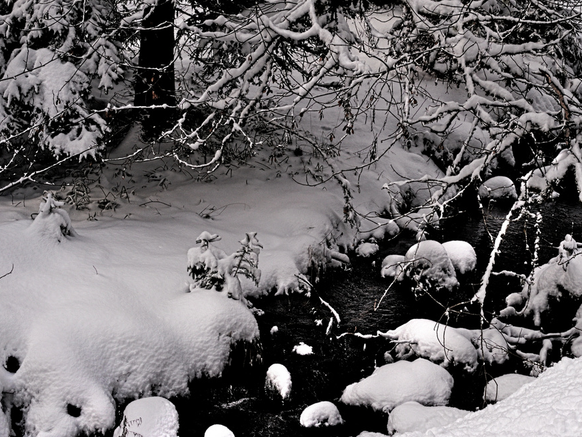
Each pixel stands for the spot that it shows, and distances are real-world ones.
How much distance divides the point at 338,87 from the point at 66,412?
12.3ft

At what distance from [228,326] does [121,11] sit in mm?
4118

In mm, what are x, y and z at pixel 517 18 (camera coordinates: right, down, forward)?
(1794, -1587, 5634)

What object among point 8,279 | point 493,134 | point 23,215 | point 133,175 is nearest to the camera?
point 493,134

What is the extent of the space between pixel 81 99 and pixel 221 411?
402 centimetres

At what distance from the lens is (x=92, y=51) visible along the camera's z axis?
26.6 feet

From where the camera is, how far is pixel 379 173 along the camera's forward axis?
1180cm

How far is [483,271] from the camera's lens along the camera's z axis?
30.6 feet

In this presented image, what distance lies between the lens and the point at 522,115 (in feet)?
18.1

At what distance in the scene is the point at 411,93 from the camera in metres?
5.95

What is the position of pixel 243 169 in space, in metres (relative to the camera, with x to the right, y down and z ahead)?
(-0.71, -0.74, 11.05)

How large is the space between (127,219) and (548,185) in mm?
5544

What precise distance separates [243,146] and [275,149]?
0.51m

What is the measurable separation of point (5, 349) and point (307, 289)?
332cm

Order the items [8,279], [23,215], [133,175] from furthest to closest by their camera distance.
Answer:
1. [133,175]
2. [23,215]
3. [8,279]

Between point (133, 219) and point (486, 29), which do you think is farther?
point (133, 219)

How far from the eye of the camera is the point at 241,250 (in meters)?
8.02

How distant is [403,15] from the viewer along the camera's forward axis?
6.71 m

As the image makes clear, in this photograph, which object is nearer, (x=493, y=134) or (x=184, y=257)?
(x=493, y=134)

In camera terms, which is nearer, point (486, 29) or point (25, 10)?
point (486, 29)

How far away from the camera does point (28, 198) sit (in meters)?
9.53

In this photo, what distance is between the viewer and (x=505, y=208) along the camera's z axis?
38.2 feet

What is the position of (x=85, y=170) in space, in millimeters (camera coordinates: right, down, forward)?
(-2849, -673, 10373)
